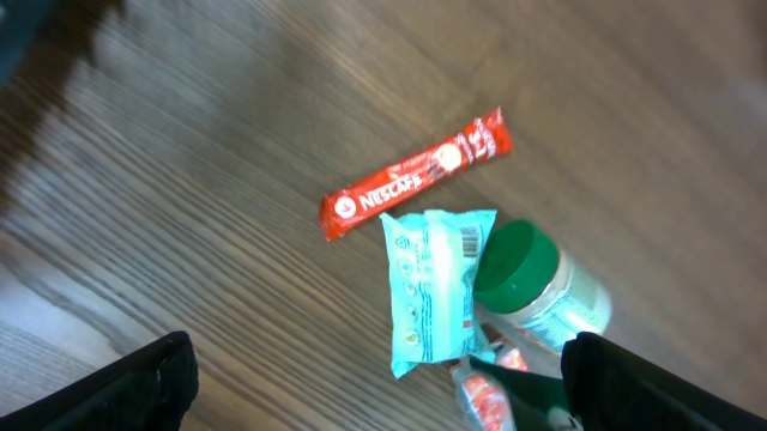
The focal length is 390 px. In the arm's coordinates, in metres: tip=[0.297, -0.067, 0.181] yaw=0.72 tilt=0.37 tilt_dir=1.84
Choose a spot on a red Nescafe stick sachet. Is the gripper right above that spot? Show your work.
Red Nescafe stick sachet: pixel (355, 204)
Where the gripper would land: (339, 231)
Offset right in the image ~ 0.011 m
Offset up in the image ~ 0.019 m
Image right, in the arm's axes = (cos(yaw), sin(yaw)) = (cos(0.72), sin(0.72)) = (0.752, 0.659)
Image up, in the arm's axes = (-sin(yaw), cos(yaw)) = (-0.659, 0.752)
Move = offset right * image right + offset up * image up = 0.011 * (0.752, 0.659) + 0.019 * (-0.659, 0.752) = (-0.004, 0.022) m
New position = tip + move = (0.297, -0.067) + (-0.004, 0.022) = (0.293, -0.045) m
Distance to move = sqrt((-0.004)**2 + 0.022**2) = 0.022 m
Lined up (within 0.02 m)? 0.022 >= 0.02, so no
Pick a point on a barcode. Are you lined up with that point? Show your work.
Barcode: pixel (470, 234)
Where the gripper would land: (339, 231)
Offset right in the image ~ 0.089 m
Offset up in the image ~ 0.000 m
Image right, in the arm's axes = (cos(yaw), sin(yaw)) = (cos(0.72), sin(0.72)) = (0.752, 0.659)
Image up, in the arm's axes = (-sin(yaw), cos(yaw)) = (-0.659, 0.752)
Move = offset right * image right + offset up * image up = 0.089 * (0.752, 0.659) + 0.000 * (-0.659, 0.752) = (0.067, 0.059) m
New position = tip + move = (0.297, -0.067) + (0.067, 0.059) = (0.364, -0.008) m
Distance to move = sqrt(0.067**2 + 0.059**2) = 0.089 m
Lined up (within 0.02 m)? 0.089 >= 0.02, so no
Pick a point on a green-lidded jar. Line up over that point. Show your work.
Green-lidded jar: pixel (533, 286)
Where the gripper would land: (339, 231)
Offset right in the image ~ 0.120 m
Offset up in the image ~ -0.029 m
Image right, in the arm's axes = (cos(yaw), sin(yaw)) = (cos(0.72), sin(0.72)) = (0.752, 0.659)
Image up, in the arm's axes = (-sin(yaw), cos(yaw)) = (-0.659, 0.752)
Move = offset right * image right + offset up * image up = 0.120 * (0.752, 0.659) + (-0.029) * (-0.659, 0.752) = (0.109, 0.057) m
New position = tip + move = (0.297, -0.067) + (0.109, 0.057) = (0.406, -0.010) m
Distance to move = sqrt(0.109**2 + 0.057**2) = 0.123 m
Lined up before the move (within 0.02 m)? 0.123 >= 0.02, so no
